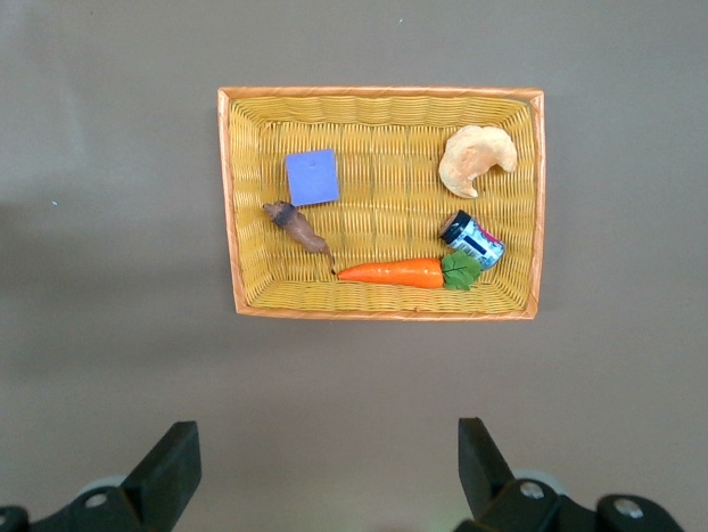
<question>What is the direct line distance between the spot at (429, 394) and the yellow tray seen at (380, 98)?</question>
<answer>Approximately 413 mm.</answer>
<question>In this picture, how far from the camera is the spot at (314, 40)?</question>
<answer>Somewhere near 575 mm.</answer>
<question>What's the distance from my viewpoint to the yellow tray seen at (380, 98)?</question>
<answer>529 mm from the camera.</answer>
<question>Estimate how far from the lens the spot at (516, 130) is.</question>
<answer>Depth: 550 mm.</answer>
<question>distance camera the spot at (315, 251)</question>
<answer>Looks like 578 mm.</answer>
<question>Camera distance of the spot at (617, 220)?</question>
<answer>Maybe 594 mm.</answer>
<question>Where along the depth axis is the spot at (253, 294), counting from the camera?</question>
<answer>Its depth is about 588 mm.</answer>
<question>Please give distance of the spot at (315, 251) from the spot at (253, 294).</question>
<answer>102 mm</answer>
